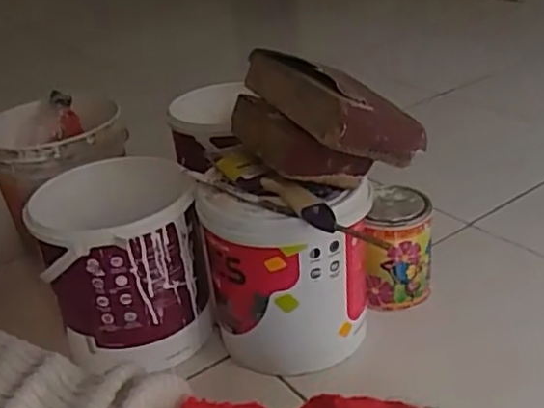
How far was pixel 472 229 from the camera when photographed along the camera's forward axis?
0.95 meters

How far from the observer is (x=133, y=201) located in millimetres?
689

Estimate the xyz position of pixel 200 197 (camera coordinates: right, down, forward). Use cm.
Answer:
(-7.4, -0.7, 67.7)

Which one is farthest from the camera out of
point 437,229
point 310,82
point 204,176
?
point 437,229

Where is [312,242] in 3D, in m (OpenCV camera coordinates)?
(0.039, 0.037, 0.626)

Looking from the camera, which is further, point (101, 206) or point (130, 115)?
point (130, 115)

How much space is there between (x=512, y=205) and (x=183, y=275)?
1.819 ft

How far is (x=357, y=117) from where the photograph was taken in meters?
0.56

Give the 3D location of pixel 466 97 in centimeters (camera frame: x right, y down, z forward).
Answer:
(43.5, -23.7, 145.7)

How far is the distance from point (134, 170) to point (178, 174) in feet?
0.22

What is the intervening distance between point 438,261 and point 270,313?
33.8cm

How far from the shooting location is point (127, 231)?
64.2cm

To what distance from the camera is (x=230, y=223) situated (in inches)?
24.89

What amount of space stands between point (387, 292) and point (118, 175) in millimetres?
347

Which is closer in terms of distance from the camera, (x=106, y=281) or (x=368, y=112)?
(x=368, y=112)

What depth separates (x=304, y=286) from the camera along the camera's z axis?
2.130ft

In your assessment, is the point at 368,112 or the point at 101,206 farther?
the point at 101,206

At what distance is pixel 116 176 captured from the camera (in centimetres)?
75.1

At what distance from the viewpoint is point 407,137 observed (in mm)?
579

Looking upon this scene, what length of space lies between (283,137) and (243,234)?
102mm

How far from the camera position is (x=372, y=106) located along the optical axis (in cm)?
56.3

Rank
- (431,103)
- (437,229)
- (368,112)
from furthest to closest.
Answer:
(431,103), (437,229), (368,112)

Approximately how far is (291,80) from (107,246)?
9.68 inches
